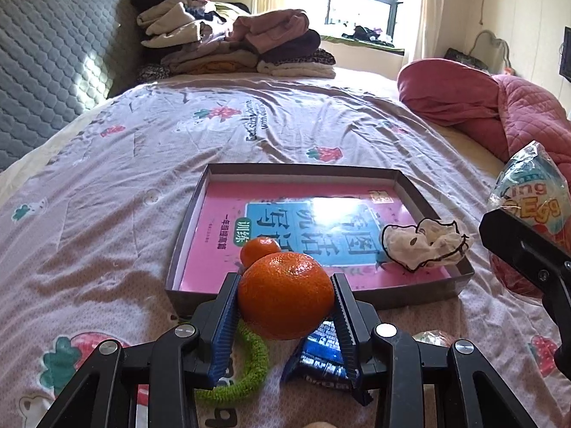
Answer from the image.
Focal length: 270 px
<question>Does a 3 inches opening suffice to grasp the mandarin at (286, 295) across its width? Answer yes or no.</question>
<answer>Yes</answer>
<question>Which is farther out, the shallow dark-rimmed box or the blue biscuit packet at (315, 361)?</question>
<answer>The shallow dark-rimmed box</answer>
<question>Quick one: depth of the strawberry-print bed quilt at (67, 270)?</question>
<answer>8.5 inches</answer>
